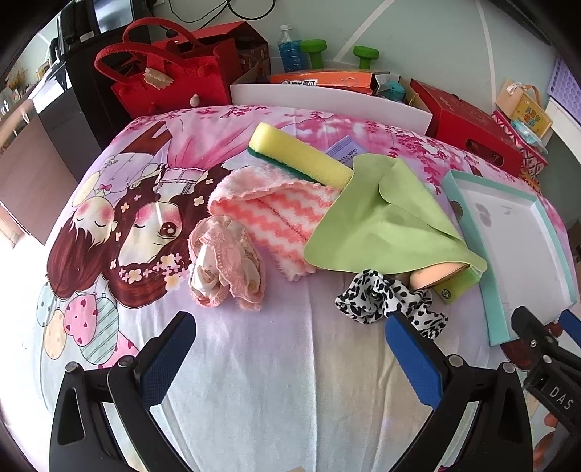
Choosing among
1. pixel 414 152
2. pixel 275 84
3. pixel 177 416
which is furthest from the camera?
pixel 275 84

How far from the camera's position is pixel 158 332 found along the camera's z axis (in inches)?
6.28

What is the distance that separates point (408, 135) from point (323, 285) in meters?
0.323

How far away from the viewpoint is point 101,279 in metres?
0.180

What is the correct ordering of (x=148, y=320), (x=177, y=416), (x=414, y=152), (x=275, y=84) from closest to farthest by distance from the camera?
1. (x=177, y=416)
2. (x=148, y=320)
3. (x=414, y=152)
4. (x=275, y=84)

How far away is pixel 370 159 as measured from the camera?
218mm

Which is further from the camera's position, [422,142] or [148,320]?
[422,142]

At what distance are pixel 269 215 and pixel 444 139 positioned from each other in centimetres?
47.0

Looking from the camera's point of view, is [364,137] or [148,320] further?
[364,137]

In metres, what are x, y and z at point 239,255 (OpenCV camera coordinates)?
(-0.031, 0.004, 0.139)

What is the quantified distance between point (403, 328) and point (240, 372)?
0.121 metres

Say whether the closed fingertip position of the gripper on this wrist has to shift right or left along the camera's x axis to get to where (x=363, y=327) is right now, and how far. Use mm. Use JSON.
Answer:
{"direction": "right", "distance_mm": 60}

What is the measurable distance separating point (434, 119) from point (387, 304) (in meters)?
0.498

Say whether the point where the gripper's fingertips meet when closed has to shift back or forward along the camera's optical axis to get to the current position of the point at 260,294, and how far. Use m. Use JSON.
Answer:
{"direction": "forward", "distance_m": 0.035}

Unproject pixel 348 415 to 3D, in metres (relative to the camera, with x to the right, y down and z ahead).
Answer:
(0.044, 0.125, 0.130)

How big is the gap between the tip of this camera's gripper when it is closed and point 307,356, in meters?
0.053

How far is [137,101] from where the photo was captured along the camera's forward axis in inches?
13.76

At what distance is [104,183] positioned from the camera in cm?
22.9

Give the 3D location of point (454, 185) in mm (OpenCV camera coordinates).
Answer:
(214, -83, 222)

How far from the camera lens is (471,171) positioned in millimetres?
280

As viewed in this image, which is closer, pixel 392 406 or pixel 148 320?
pixel 392 406

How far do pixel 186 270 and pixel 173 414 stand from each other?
0.131 metres

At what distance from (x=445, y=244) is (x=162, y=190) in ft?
0.964

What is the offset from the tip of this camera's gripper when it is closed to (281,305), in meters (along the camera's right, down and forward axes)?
(-0.006, 0.010, 0.044)

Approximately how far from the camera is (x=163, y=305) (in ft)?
0.561

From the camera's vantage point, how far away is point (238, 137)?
0.293 metres

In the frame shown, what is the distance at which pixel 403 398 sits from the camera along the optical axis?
0.133m
